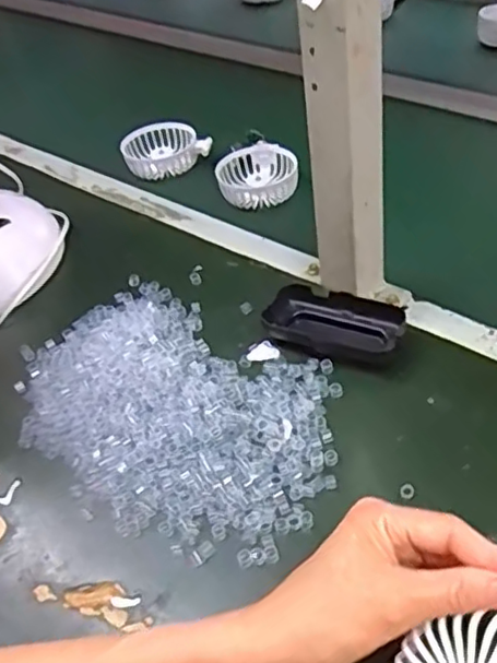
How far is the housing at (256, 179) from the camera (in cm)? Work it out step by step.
Edges: (214, 173), (298, 173)
Physical size ≈ 9.5 cm
Size in the image = 298 − 214 = 84 px
Focal length ≈ 680 px
Depth = focal length × physical size / size in the image = 680 × 9.5 / 84 = 76.9 cm
